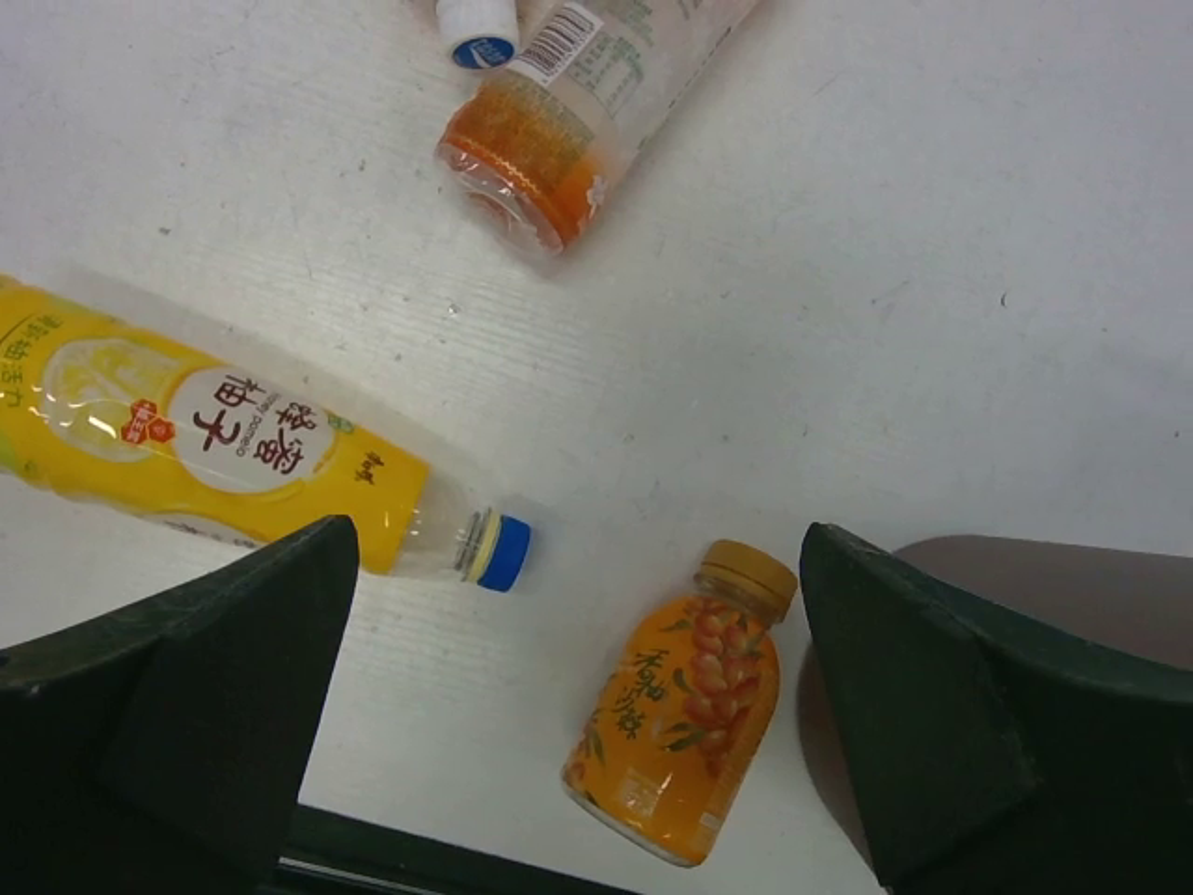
To shift the view from the small orange bottle seen at [686, 700] toward the yellow-labelled bottle seen at [205, 439], should the camera pan right or left? Answer in JSON. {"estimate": "left"}
Turn the photo upside down with a half-turn. Is the small orange bottle seen at [686, 700] then to the right or left of the yellow-labelled bottle seen at [205, 439]? Answer in JSON. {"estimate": "left"}
With the gripper at the image centre, which of its sides is less likely to bump the dark brown bin seen at [1044, 578], right or left? Answer in JSON. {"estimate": "left"}
Which half of the frame is the worse place to drop a tool that must not touch the part of the dark brown bin seen at [1044, 578], left or right? Answer in JSON. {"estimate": "right"}
